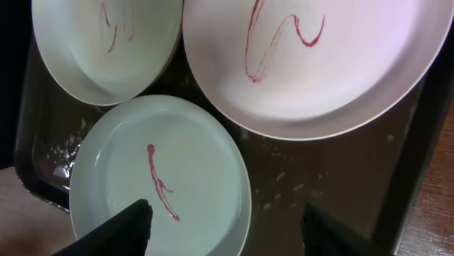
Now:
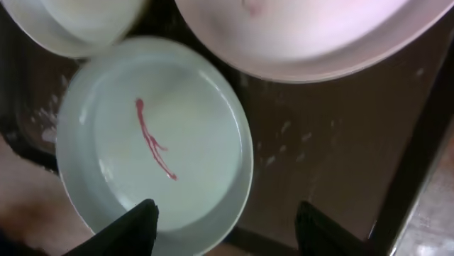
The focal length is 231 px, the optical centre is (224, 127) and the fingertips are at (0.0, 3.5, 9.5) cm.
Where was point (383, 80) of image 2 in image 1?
[362, 142]
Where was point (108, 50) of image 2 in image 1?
[129, 102]
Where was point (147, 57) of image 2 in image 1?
[162, 110]
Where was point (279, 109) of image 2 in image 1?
[275, 161]
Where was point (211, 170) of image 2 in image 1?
[212, 213]
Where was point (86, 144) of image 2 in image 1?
[98, 182]
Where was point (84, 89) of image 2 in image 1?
[102, 133]
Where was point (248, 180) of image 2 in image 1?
[246, 224]
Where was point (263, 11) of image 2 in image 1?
[264, 79]
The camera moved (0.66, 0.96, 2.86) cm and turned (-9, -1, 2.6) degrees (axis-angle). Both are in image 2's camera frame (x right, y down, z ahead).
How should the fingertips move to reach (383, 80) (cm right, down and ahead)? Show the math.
Match in image 1: (362, 142)
Lens distortion: small
Corrected for the turn = (362, 142) rotated by (9, 1, -2.6) degrees = (368, 99)
Parallax in y = 99 − 80 = 19 px
Pixels from centre = 99 − 127 = -28 px
Depth = (focal length × move down − pixels from centre × move ahead) / parallax = (231 × 0.96 − (-28) × 2.86) / 19 = (221.76 − (-80.08)) / 19 = 301.84 / 19 = 15.9 cm
Right of the camera = (x − centre x) × depth / focal length = (383 − 224) × 15.9 / 231 = 10.9 cm
Down from the camera = (y − centre y) × depth / focal length = (80 − 127) × 15.9 / 231 = -3.2 cm
Offset = (right, down, depth) − fingertips = (10.9, -3.2, 15.9) − (0.0, 3.5, 9.5) = (10.9, -6.7, 6.4) cm
Would closing now pinch that exact spot? no
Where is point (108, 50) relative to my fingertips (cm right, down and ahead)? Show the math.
Match in image 1: (129, 102)
Lens distortion: small
Corrected for the turn = (129, 102) rotated by (9, 1, -2.6) degrees = (129, 69)
Parallax in x = 129 − 108 = 21 px
Pixels from centre = 129 − 224 = -95 px
Depth = (focal length × move right − pixels from centre × move ahead) / parallax = (231 × 0.66 − (-95) × 2.86) / 21 = (152.46 − (-271.7)) / 21 = 424.16 / 21 = 20.2 cm
Right of the camera ≈ -10.3 cm
Down from the camera ≈ -6.8 cm
Offset = (right, down, depth) − fingertips = (-10.3, -6.8, 20.2) − (0.0, 3.5, 9.5) = (-10.3, -10.3, 10.7) cm
Would closing now pinch that exact spot? no
